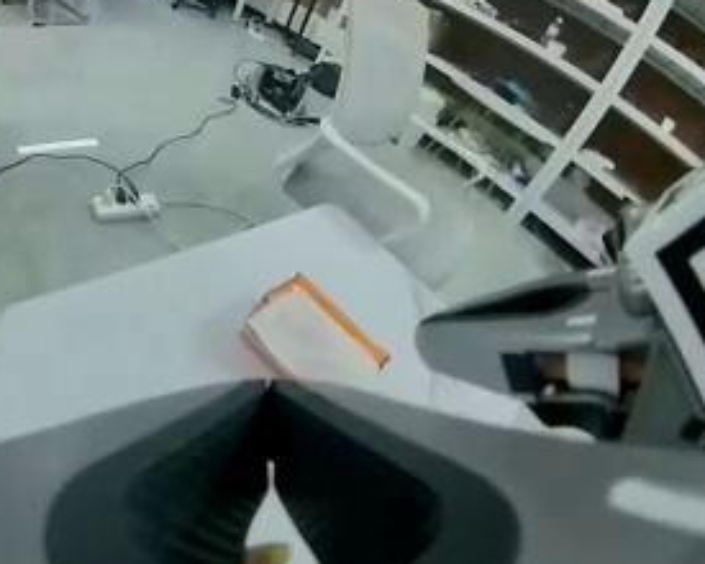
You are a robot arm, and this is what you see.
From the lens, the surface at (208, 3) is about 3.0 m away.
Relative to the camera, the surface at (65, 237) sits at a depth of 0.8 m.
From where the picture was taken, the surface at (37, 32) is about 1.3 m away.
